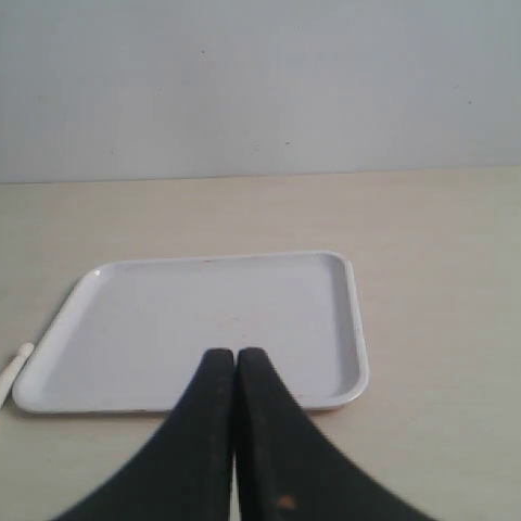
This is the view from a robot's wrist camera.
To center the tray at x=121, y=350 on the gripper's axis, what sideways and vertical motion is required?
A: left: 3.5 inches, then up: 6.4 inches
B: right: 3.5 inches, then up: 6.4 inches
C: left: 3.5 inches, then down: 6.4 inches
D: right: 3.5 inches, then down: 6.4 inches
C: left: 3.5 inches, then down: 6.4 inches
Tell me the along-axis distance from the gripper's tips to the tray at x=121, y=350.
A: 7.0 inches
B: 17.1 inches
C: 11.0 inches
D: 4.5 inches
C: 11.0 inches
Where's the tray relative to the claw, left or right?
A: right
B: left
B: left
